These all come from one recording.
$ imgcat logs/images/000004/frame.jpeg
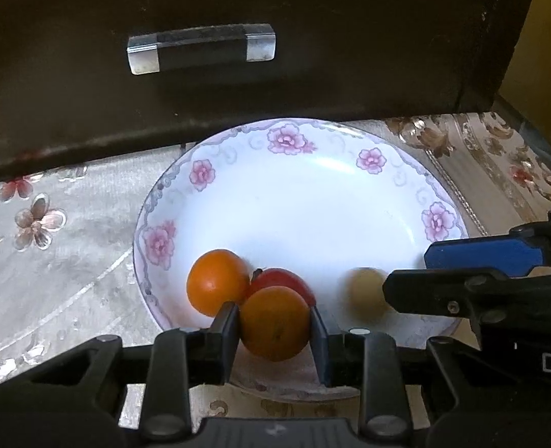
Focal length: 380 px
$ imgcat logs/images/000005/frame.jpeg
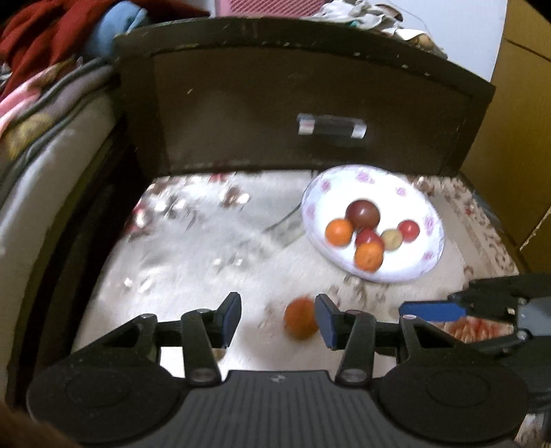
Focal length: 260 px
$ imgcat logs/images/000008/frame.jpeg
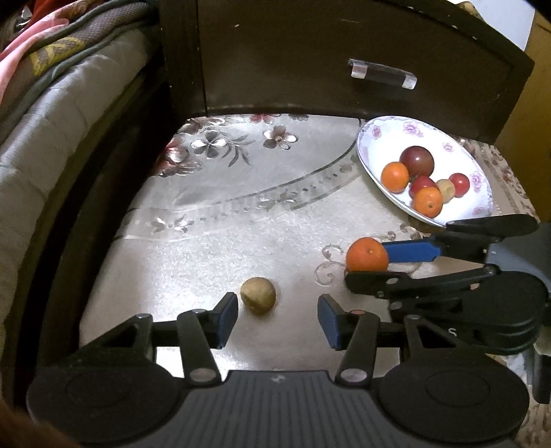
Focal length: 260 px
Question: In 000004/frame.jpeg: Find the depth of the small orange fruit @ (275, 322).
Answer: I'd say 13.7 cm.

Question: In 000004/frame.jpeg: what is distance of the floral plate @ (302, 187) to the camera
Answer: The floral plate @ (302, 187) sits about 24.5 cm away.

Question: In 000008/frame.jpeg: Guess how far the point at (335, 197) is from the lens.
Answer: About 25.0 cm.

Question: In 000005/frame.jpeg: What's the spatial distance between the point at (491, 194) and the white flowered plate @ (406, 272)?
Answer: Around 77.0 cm.

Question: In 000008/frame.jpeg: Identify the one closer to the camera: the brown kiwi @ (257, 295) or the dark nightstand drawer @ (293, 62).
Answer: The brown kiwi is the nearer one.

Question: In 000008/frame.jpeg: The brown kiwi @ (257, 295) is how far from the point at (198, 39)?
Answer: About 28.5 cm.

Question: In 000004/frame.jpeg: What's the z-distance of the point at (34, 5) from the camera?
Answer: The camera is 16.2 cm from the point at (34, 5).

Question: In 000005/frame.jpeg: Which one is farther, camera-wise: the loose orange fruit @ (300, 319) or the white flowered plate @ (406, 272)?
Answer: The white flowered plate is more distant.

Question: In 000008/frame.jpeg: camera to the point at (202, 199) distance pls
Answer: 23.7 cm, roughly.

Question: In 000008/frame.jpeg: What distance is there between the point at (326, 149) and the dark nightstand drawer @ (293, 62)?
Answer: About 11.7 cm, straight-line.

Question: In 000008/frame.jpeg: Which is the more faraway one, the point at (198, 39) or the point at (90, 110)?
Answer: The farther one is the point at (198, 39).

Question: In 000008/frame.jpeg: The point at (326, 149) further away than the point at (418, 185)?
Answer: yes

